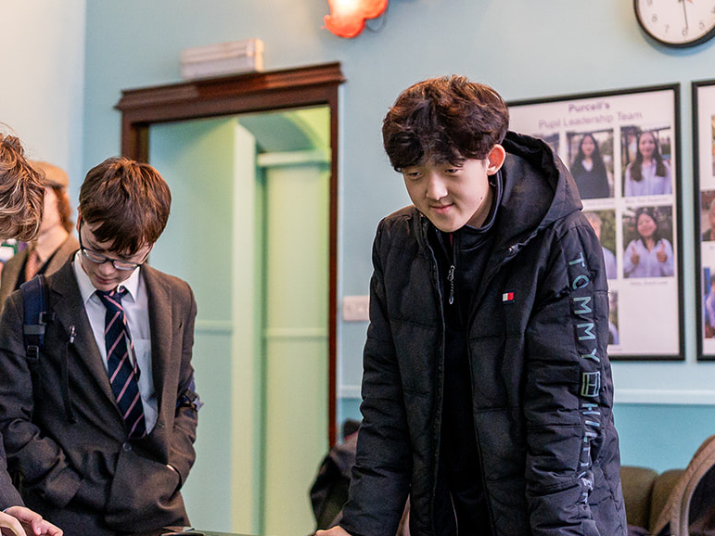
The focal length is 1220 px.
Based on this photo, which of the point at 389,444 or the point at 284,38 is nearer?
the point at 389,444

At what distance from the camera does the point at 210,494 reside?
5.78 metres

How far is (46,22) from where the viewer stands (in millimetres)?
5342

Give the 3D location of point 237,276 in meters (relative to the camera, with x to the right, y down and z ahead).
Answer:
(-0.57, 0.04, 5.83)

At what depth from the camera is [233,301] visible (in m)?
5.80

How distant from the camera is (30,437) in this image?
2.73m

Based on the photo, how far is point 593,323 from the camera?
87.1 inches

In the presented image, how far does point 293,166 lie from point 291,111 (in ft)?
2.47

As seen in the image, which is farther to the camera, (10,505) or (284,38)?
(284,38)

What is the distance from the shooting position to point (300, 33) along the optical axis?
4873 mm

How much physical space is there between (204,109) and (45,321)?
2.46 metres

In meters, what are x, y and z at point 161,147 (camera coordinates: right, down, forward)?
(-0.88, -0.54, 5.46)

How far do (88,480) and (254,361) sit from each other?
11.0 feet

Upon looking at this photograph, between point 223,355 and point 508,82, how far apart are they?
2.20 m

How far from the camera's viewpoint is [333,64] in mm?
4769

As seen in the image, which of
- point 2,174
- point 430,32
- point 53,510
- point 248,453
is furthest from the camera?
point 248,453

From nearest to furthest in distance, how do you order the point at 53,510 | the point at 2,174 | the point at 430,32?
the point at 2,174, the point at 53,510, the point at 430,32

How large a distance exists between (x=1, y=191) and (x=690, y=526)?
222 cm

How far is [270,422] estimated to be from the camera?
6.16m

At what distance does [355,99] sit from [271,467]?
86.6 inches

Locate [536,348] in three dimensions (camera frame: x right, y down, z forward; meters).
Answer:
(0.32, 0.14, 2.21)

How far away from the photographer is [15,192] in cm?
221

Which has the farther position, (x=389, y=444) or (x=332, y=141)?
(x=332, y=141)
